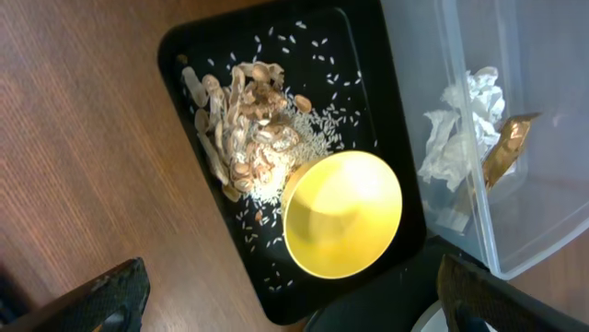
sideways move to the yellow bowl at [342, 214] (metres): right: 0.049
the napkin at [460, 129] distance (gripper tips) (metres): 0.204
TCP aim correction toward the shallow black tray at [184, 51] (metres): left: 0.090; up: 0.050
side offset from the jaws to the wrapper at [506, 147] (metres): right: 0.236
gripper advance needed to reach the wrapper at [506, 147] (metres): 0.237
remaining stroke from the fingertips to the yellow bowl at [342, 214] (metres): 0.188
